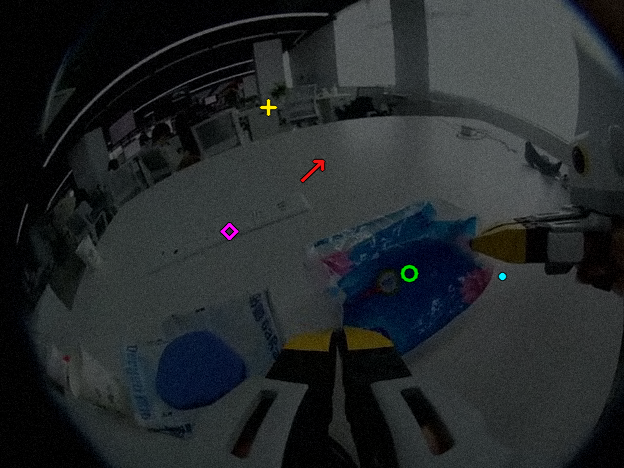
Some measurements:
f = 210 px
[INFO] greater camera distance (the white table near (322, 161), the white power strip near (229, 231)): The white table.
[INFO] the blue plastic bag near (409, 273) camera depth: 14.5 cm.
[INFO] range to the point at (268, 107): 231.2 cm.
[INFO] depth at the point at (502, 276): 18.3 cm.
